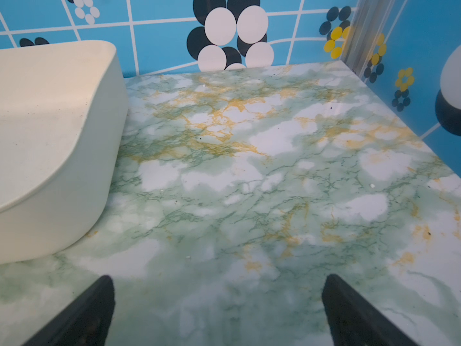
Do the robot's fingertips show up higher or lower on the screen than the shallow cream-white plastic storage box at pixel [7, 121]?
In the photo, the robot's fingertips appear lower than the shallow cream-white plastic storage box at pixel [7, 121].
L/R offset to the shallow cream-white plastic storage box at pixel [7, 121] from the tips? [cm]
29.3cm left.
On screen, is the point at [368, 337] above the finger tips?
No.
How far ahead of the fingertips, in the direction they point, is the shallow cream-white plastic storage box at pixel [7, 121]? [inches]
I'd say 9.2in.
